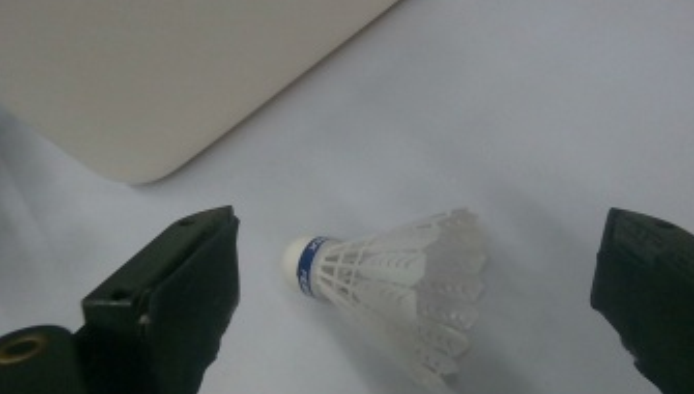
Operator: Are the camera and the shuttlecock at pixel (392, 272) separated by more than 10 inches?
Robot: Nope.
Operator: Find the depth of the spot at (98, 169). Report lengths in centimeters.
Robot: Around 22.3 centimeters.
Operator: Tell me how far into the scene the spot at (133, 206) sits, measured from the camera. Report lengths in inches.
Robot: Around 9.7 inches.
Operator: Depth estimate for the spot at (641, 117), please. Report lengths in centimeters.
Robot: Around 21.1 centimeters.
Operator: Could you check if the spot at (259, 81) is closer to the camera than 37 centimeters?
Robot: Yep.
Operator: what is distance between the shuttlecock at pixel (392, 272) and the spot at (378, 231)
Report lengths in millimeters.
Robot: Around 63 millimeters.
